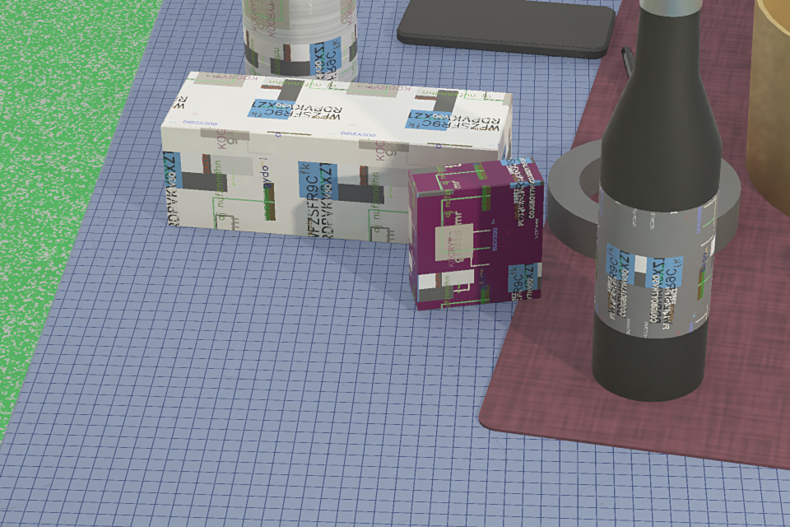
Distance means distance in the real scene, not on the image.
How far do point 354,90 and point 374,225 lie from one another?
3.29 inches

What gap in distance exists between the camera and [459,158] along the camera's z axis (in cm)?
123.4

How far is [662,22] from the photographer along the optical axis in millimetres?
1036

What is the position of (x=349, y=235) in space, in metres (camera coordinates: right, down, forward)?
(-0.027, -0.017, 1.274)

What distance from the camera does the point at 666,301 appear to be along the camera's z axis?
1.100 meters

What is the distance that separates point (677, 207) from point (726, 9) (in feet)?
1.613

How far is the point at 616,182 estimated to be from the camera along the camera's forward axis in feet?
3.532

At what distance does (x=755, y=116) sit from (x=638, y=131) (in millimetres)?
261

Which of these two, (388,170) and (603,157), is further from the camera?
(388,170)

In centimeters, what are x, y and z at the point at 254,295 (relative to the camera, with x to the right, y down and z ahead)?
(-7.9, 1.8, 122.7)

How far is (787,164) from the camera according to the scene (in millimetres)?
1275

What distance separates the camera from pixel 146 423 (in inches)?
44.30

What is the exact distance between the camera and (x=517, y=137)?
1380mm

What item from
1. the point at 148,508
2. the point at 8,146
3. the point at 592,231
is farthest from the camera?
the point at 8,146

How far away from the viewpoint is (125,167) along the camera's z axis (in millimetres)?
1352

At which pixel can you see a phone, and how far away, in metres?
[509, 26], 1.492 metres

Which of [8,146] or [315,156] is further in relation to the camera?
[8,146]

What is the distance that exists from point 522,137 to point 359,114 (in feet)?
0.501
